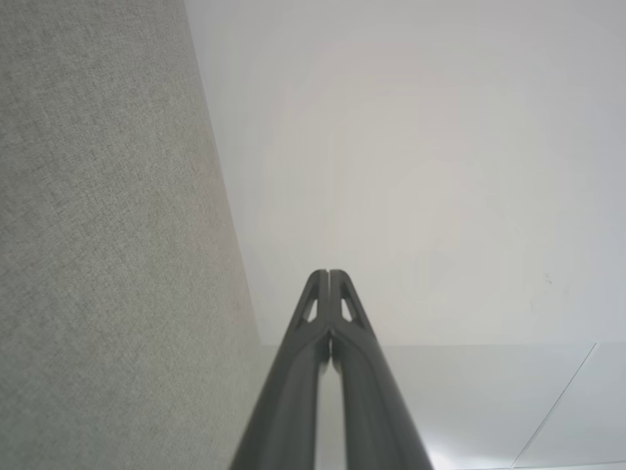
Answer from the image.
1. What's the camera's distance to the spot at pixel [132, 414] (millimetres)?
Roughly 212 mm.
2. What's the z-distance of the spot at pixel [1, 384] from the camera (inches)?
Depth: 5.2 in.
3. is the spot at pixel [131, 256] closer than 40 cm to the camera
yes
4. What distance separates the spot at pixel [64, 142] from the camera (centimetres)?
16.0 cm.
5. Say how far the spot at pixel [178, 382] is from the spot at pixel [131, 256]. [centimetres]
The distance is about 12.1 cm.
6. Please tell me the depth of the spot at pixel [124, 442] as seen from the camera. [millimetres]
Around 207 mm.
